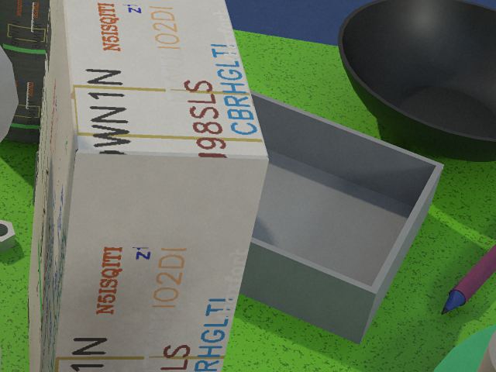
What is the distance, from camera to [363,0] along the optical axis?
2689mm

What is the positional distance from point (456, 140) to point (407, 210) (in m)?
0.050

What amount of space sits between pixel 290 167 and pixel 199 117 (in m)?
0.341

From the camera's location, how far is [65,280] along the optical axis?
388 millimetres

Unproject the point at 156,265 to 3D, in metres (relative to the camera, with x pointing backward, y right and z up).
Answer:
(-0.390, -0.030, -0.026)

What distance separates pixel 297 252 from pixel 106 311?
0.884ft

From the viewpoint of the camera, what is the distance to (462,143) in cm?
70.3

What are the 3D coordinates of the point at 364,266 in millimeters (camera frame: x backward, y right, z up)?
(-659, 64, -44)

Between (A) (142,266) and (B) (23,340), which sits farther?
(B) (23,340)

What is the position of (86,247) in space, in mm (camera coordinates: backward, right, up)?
(-380, -51, -20)

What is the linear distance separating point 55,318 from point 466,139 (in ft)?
1.150

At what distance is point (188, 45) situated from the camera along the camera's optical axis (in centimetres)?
41.0

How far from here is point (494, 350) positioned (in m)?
0.292

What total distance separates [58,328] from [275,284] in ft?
0.748

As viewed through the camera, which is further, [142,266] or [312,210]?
[312,210]

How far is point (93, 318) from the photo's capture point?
0.401m

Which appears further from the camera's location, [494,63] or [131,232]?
[494,63]

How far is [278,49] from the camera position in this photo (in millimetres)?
824

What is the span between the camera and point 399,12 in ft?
2.677

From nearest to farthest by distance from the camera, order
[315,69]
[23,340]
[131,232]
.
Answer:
[131,232], [23,340], [315,69]

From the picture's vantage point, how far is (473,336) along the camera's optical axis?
60.2cm

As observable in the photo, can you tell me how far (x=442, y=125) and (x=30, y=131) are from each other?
268 millimetres

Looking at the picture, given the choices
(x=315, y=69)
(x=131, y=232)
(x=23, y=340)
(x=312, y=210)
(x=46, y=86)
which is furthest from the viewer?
(x=315, y=69)
